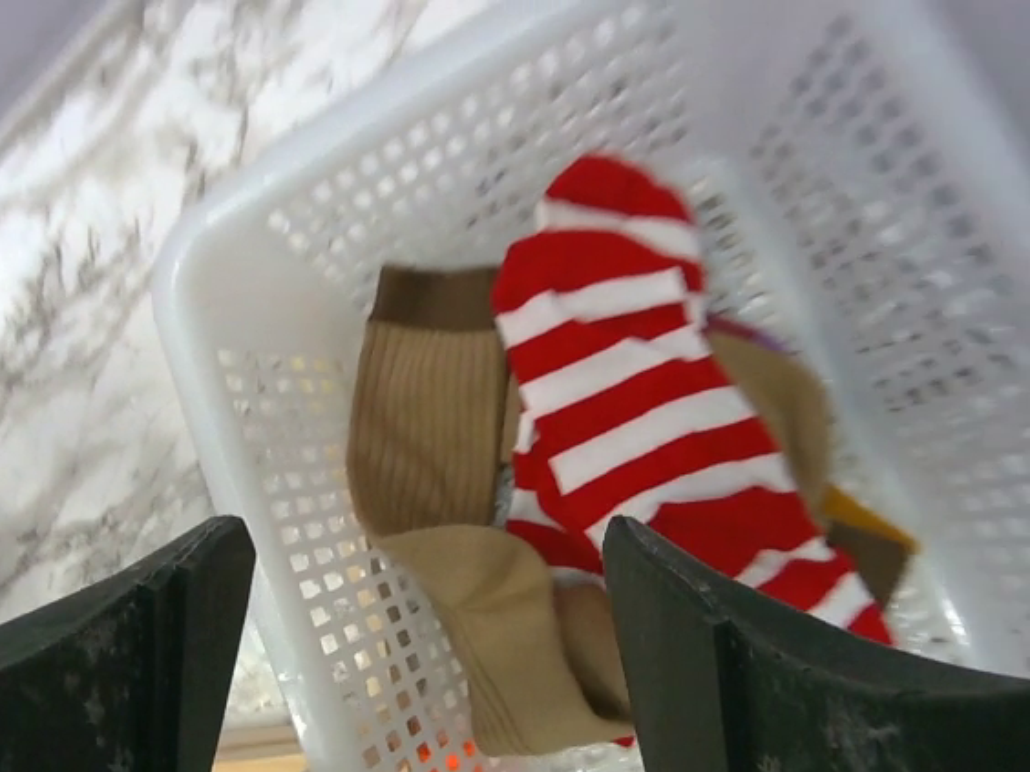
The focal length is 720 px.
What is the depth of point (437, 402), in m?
0.314
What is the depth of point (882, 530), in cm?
27.1
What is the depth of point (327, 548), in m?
0.276
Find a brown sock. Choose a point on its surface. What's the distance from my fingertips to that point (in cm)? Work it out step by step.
Where the fingertips would meet: pixel (423, 537), depth ≈ 14.9 cm
Brown sock: pixel (431, 375), depth ≈ 31.5 cm
Ahead = object depth − fingertip depth = 31.5 − 14.9 = 16.6 cm
Right of the fingertips ≈ -0.3 cm
Down from the fingertips ≈ -4.9 cm
Straight-line distance = √(ahead² + right² + down²) = √(16.6² + (-0.3)² + (-4.9)²) = 17.3 cm
